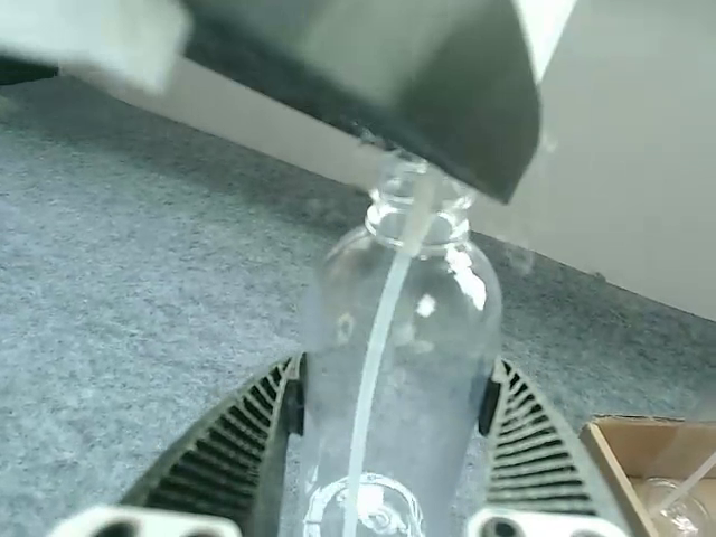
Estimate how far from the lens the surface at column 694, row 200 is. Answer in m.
0.390 meters
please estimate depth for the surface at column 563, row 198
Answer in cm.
43.5 centimeters
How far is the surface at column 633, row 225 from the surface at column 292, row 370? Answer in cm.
39.1 centimeters
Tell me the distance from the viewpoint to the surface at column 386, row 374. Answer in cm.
9.5 centimeters
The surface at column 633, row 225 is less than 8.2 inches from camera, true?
no
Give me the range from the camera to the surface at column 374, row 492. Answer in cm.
11.0 centimeters
